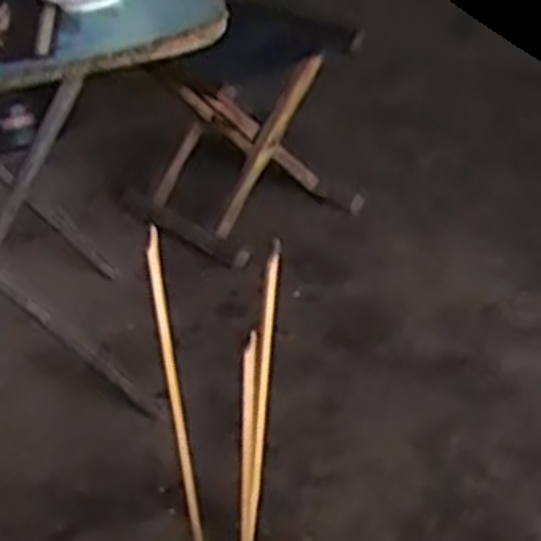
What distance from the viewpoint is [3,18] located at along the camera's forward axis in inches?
41.47

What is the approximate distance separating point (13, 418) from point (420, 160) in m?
0.88

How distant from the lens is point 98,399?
3.817ft

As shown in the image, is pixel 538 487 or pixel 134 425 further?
pixel 134 425

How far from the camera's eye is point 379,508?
1.05m

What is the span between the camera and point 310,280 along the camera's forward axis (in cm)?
139.2

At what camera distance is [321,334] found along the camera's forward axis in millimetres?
1337

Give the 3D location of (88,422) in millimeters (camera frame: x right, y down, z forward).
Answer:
(-211, 176, 1161)

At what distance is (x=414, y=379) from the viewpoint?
1.17 m

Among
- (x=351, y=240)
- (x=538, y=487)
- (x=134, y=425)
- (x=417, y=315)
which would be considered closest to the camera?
(x=538, y=487)

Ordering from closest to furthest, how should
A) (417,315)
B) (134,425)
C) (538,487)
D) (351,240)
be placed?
(538,487) → (134,425) → (417,315) → (351,240)

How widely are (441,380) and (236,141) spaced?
0.61m

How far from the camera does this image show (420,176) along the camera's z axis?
1.69 metres

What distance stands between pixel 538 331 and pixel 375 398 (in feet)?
0.84

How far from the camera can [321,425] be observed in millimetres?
1131

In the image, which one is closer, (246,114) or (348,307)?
(348,307)

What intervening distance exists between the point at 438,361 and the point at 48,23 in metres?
0.61

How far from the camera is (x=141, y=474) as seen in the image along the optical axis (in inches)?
42.92

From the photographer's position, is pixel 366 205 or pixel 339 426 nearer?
pixel 339 426

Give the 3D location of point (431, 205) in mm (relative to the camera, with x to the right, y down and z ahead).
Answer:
(247, -100, 1591)

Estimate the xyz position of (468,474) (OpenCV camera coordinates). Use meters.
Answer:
(0.208, 0.215, 1.076)

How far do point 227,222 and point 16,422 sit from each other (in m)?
0.50

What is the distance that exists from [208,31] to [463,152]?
92.2cm
